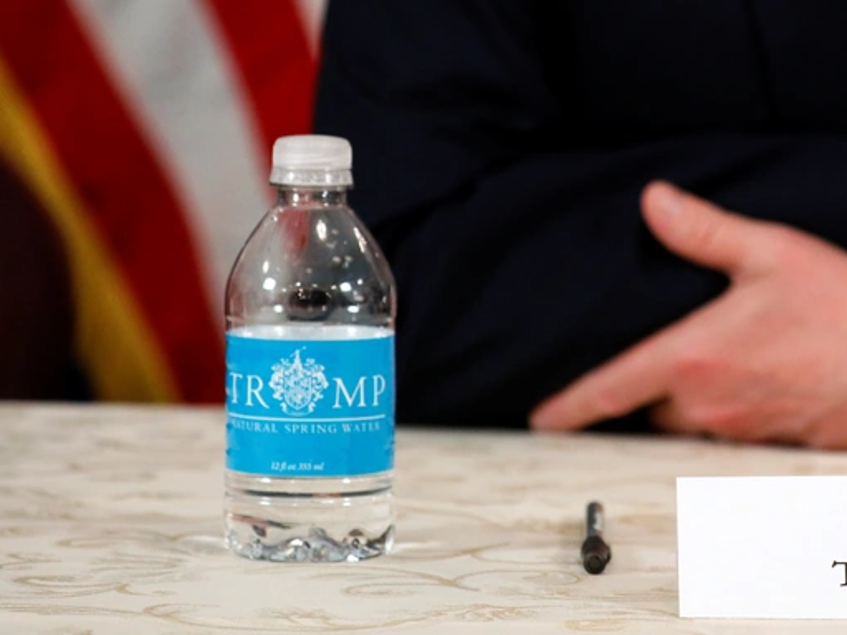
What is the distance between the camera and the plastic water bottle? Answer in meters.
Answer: The scene depth at the plastic water bottle is 1.05 m.
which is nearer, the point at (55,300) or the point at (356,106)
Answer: Between the point at (356,106) and the point at (55,300), the nearer to the camera turns out to be the point at (356,106).
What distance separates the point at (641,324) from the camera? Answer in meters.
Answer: The depth of the point at (641,324) is 1.40 m.
